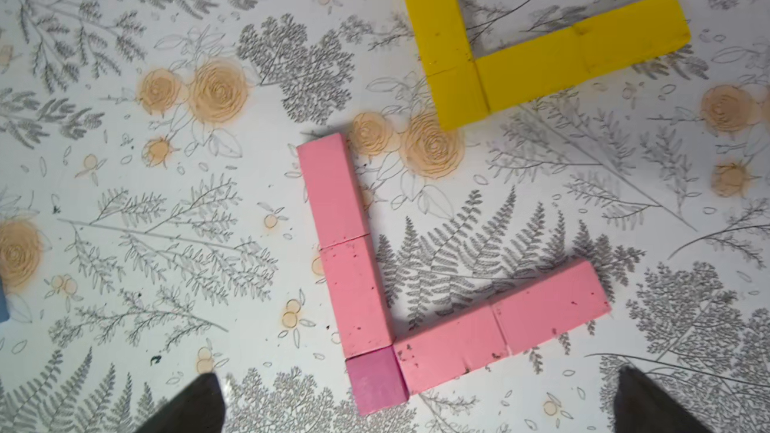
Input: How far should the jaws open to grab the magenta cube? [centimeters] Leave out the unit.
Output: 3.1
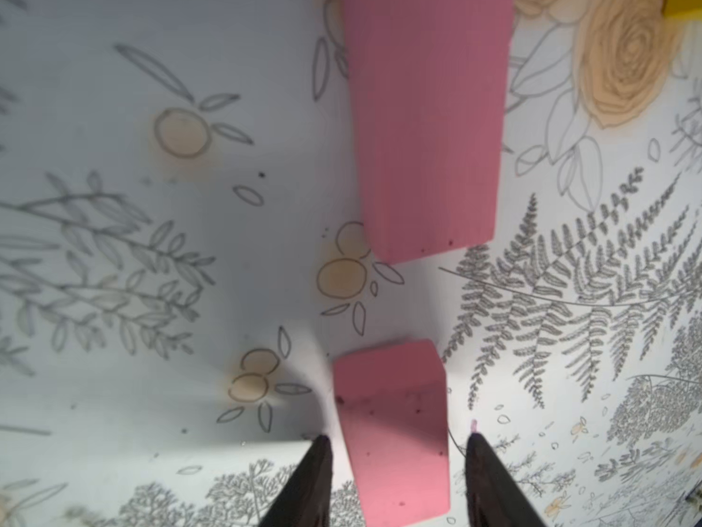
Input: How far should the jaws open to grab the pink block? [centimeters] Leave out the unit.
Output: 2.9
